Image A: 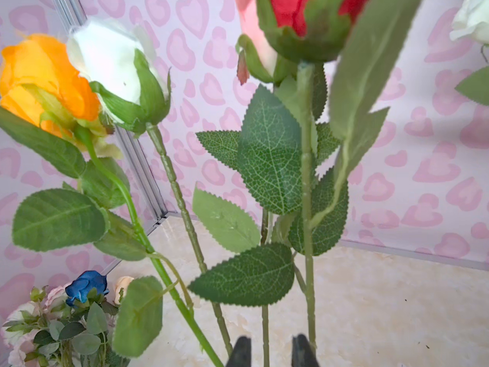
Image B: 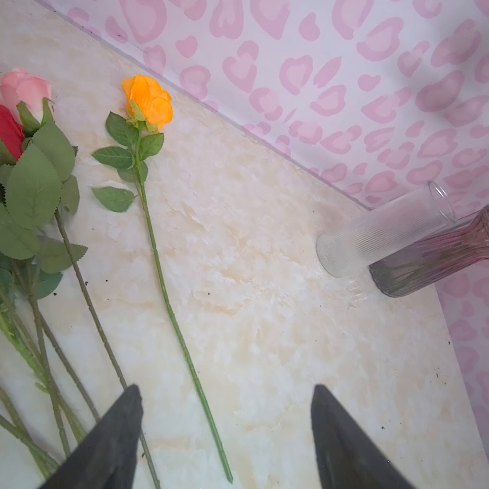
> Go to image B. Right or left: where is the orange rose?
left
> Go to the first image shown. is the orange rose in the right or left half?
left
